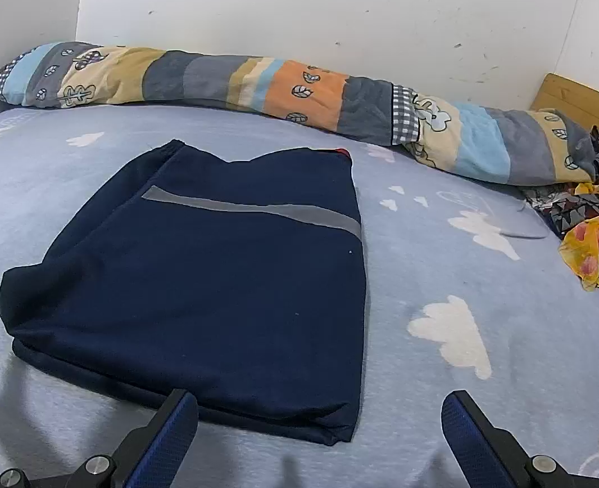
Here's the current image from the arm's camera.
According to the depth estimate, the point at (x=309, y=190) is 35.8 centimetres from the camera.
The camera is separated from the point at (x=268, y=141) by 64.1 centimetres.
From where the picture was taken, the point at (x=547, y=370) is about 27.9 centimetres away.
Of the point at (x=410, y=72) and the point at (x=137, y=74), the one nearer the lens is the point at (x=137, y=74).
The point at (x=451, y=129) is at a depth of 69.8 centimetres.
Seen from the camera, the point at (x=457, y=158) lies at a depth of 68.8 centimetres.
